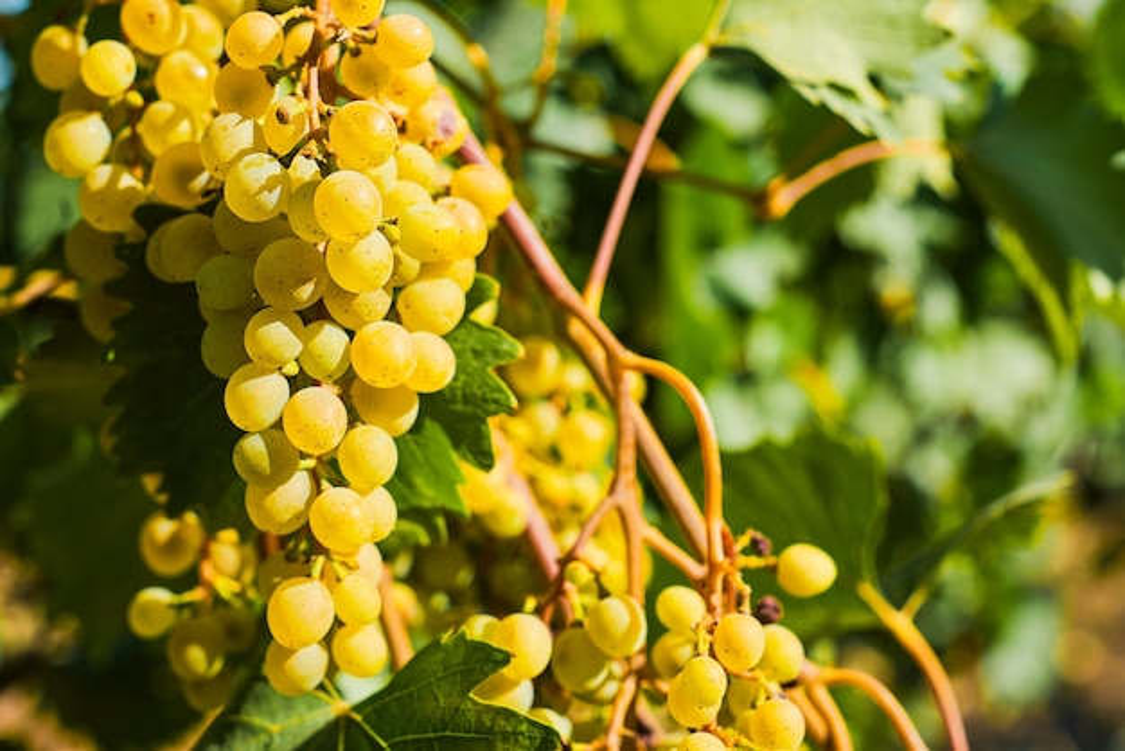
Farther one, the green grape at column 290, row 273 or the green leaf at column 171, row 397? green leaf
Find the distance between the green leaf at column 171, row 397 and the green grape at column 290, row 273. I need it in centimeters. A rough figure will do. 8
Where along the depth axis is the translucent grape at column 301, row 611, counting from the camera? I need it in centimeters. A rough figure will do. 40
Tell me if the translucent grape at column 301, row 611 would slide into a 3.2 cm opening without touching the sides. Yep
